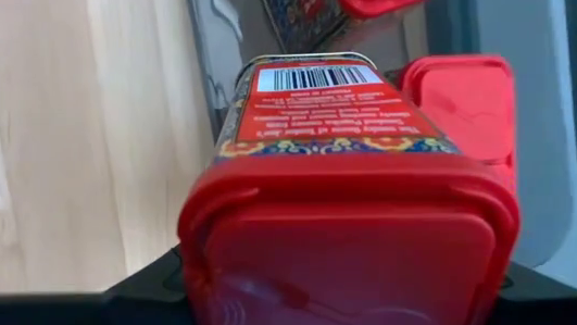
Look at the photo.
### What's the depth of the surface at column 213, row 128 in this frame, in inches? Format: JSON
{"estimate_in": 7.6}

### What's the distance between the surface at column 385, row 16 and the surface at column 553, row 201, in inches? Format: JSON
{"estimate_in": 4.0}

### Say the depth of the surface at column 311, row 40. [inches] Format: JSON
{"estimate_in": 6.7}

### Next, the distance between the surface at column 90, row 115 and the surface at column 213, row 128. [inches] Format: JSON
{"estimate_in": 2.5}

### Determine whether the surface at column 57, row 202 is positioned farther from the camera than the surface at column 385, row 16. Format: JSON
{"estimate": true}

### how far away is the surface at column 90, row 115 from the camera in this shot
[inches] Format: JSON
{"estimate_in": 7.0}

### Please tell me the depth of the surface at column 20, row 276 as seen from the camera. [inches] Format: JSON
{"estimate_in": 6.7}

